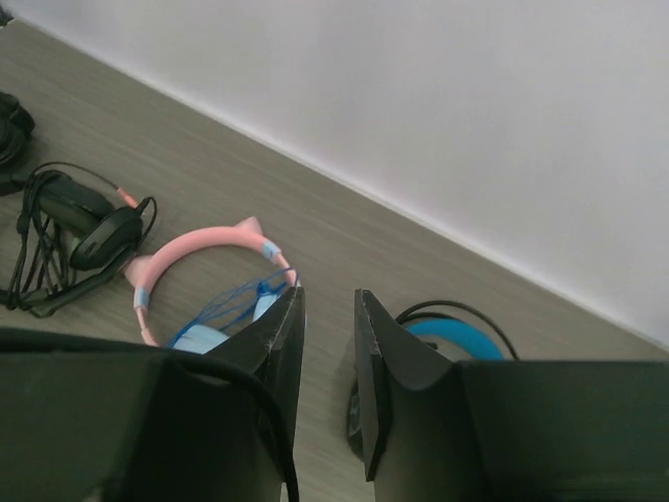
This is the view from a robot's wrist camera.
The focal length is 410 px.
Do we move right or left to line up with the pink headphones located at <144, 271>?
Left.
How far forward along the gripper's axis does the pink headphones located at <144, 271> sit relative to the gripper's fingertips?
Still 190 millimetres.
